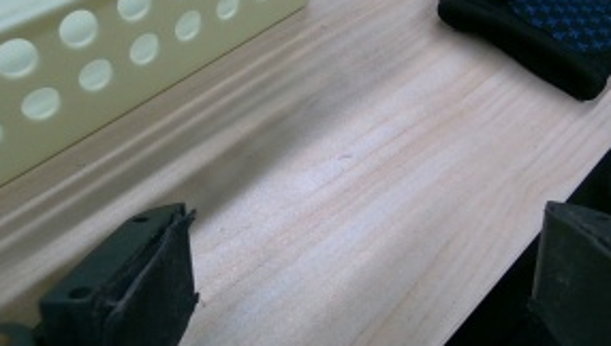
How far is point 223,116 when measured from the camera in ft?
0.490

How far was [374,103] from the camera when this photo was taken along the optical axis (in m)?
0.160

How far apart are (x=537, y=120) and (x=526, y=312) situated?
102mm

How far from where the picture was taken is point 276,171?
0.141m

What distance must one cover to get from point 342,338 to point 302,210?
3.8 centimetres

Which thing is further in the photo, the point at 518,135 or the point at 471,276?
the point at 518,135

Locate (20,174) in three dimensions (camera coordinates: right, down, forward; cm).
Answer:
(-7.7, 0.0, 12.9)

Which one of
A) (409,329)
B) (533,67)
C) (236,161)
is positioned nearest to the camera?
(409,329)

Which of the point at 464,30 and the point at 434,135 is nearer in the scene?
the point at 434,135

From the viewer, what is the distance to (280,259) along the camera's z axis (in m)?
0.127

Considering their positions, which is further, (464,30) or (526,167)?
(464,30)

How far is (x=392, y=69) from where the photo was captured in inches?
6.69

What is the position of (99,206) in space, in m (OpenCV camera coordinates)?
(-0.056, 0.009, 0.129)

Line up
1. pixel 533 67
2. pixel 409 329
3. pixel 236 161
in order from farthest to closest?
1. pixel 533 67
2. pixel 236 161
3. pixel 409 329

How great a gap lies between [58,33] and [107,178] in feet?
0.139

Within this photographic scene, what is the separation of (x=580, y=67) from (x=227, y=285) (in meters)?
0.146

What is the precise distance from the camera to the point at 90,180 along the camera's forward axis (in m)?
0.132

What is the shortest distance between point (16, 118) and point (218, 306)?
0.066m

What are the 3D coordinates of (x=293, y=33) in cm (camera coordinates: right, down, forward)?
(-0.4, -5.1, 17.3)

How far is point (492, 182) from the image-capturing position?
5.85 inches

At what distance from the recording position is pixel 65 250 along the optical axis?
0.397 ft

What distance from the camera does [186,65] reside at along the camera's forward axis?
15.0 cm

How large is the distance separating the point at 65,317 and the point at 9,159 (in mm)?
78
